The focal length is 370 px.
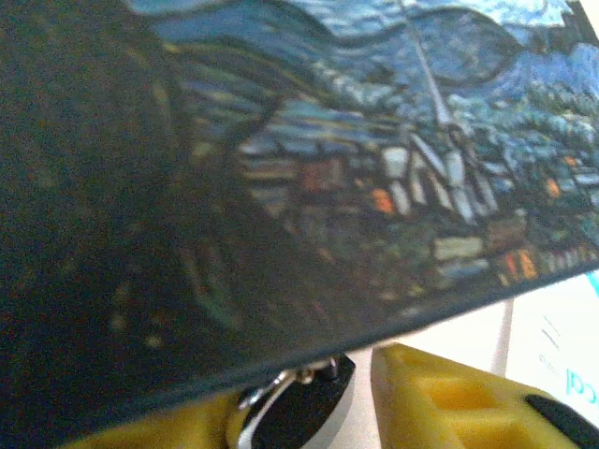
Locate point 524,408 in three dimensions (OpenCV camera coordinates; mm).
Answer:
(37, 31, 60)

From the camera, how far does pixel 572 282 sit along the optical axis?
175 mm

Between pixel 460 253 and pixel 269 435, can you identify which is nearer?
pixel 460 253

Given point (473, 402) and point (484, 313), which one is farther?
point (484, 313)

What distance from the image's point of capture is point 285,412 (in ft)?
0.242

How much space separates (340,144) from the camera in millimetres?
38

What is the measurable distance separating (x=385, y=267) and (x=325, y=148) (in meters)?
0.013

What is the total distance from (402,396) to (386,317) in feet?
0.132

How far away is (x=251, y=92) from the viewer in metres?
0.035

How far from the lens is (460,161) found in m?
0.047

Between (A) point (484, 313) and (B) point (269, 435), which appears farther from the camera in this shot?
(A) point (484, 313)

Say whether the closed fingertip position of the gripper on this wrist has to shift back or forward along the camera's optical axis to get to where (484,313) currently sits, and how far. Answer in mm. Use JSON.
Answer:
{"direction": "forward", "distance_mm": 54}

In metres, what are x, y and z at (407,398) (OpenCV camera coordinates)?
(0.019, 0.031, 0.065)

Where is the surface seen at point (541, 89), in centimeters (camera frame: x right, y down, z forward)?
(4.3, -2.4, 6.4)

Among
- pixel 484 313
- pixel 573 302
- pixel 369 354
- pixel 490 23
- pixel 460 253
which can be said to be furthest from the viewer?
pixel 573 302

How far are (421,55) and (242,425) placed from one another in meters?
0.068

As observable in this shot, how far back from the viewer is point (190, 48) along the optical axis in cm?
3.3

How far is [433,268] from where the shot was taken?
3.9cm

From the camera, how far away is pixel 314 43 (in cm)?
4.1

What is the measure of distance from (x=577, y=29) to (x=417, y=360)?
0.083 m

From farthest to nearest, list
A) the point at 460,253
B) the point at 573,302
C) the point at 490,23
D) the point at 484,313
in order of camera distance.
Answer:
the point at 573,302, the point at 484,313, the point at 490,23, the point at 460,253

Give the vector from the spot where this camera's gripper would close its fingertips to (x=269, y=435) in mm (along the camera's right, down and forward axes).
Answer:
(-8, 7, -21)

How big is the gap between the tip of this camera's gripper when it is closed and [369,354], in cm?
3.3

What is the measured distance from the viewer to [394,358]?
3.12 inches

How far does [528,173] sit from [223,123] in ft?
0.149
